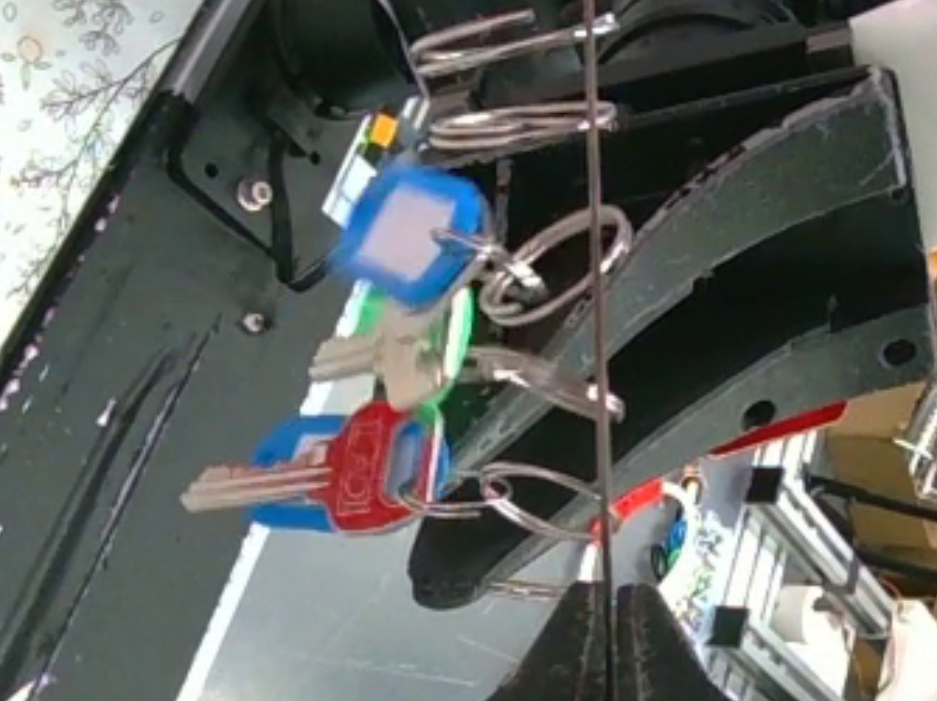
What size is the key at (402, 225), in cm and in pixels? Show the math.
Actual size ≈ 2.7 cm
Opposite edges: (357, 200), (475, 265)
Size in pixels = √((475 − 357)² + (265 − 200)²) = 135 px
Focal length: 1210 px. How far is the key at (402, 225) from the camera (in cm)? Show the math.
Distance = focal length × actual size / size in pixels = 1210 × 2.7 / 135 = 24.2 cm
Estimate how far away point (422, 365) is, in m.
0.219
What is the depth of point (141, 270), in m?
0.472
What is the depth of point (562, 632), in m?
0.121
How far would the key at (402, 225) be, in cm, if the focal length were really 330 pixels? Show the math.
Distance = focal length × actual size / size in pixels = 330 × 2.7 / 135 = 6.6 cm
